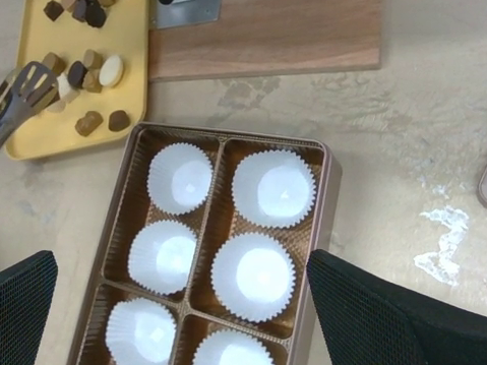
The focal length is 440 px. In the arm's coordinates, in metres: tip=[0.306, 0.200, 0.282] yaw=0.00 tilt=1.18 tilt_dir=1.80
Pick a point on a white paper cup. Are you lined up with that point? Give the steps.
White paper cup: pixel (179, 171)
Where the gripper would land if lowered vertically: (340, 297)
Offset right in the image ≈ -0.136 m
Offset up in the image ≈ 0.126 m
Image right, in the arm's axes = (cos(yaw), sin(yaw)) = (cos(0.00), sin(0.00)) = (1.000, 0.000)
Image up, in the arm's axes = (-sin(yaw), cos(yaw)) = (0.000, 1.000)
Move = offset right × image right + offset up × image up = -0.136 × (1.000, 0.000) + 0.126 × (0.000, 1.000) = (-0.136, 0.126) m
Target = tip + move = (0.306, 0.200) + (-0.136, 0.126) = (0.170, 0.326) m
Length of the move = √((-0.136)² + 0.126²) = 0.185 m
Lined up (within 0.02 m)? 0.185 ≥ 0.02, so no
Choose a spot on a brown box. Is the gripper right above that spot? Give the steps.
Brown box: pixel (211, 220)
Where the gripper would land if lowered vertically: (340, 297)
Offset right in the image ≈ -0.096 m
Offset up in the image ≈ 0.069 m
Image right, in the arm's axes = (cos(yaw), sin(yaw)) = (cos(0.00), sin(0.00)) = (1.000, 0.000)
Image up, in the arm's axes = (-sin(yaw), cos(yaw)) = (0.000, 1.000)
Move = offset right × image right + offset up × image up = -0.096 × (1.000, 0.000) + 0.069 × (0.000, 1.000) = (-0.096, 0.069) m
Target = tip + move = (0.306, 0.200) + (-0.096, 0.069) = (0.210, 0.269) m
Length of the move = √((-0.096)² + 0.069²) = 0.118 m
Lined up (within 0.02 m)? 0.118 ≥ 0.02, so no
